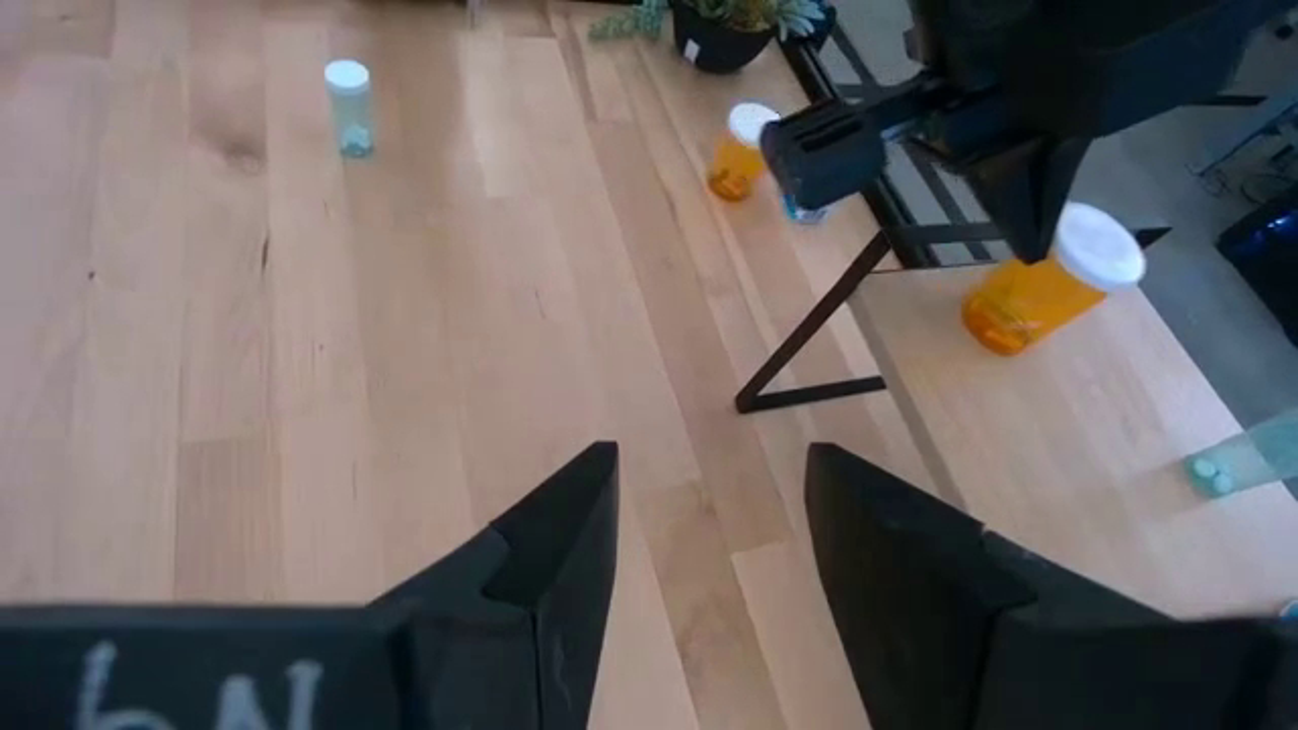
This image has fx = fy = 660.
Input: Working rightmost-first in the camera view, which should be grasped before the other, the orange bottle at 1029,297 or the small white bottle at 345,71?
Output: the orange bottle
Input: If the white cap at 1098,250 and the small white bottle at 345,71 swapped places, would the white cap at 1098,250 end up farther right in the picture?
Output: no
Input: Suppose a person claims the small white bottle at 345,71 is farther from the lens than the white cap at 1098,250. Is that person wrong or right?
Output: right
